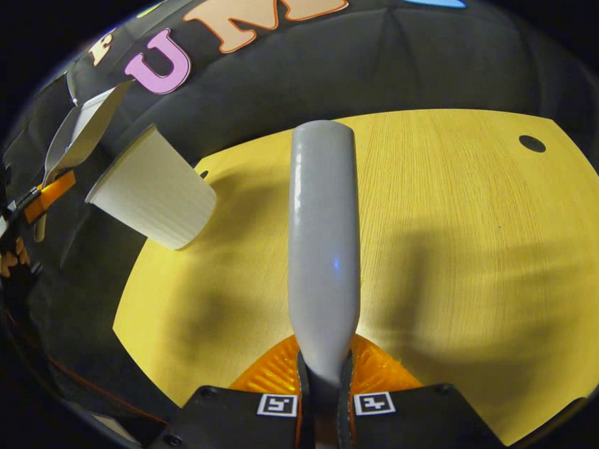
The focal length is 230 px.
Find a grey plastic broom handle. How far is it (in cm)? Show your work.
Location: (324, 236)
Edges: (287, 254), (359, 254)
Size in the image = 359 - 287 = 72 px
Real size: about 3.1 cm
Distance from the camera = focal length * real size / size in the image = 230 * 3.1 / 72 = 9.9 cm
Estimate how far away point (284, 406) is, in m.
0.064
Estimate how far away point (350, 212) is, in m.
0.100
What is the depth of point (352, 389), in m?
0.084
